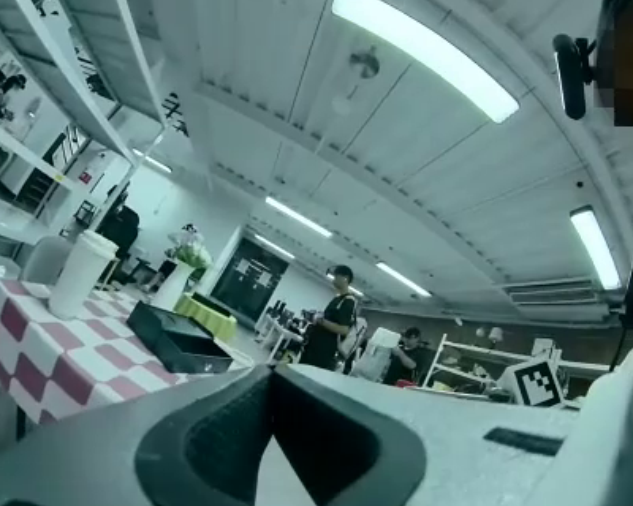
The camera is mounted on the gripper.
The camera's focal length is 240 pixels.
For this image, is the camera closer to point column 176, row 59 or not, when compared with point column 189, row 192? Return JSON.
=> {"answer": true}
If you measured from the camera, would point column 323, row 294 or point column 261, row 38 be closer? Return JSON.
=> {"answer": "point column 261, row 38"}
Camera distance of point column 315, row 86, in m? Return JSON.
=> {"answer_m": 2.03}
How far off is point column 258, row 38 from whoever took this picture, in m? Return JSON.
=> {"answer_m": 1.69}
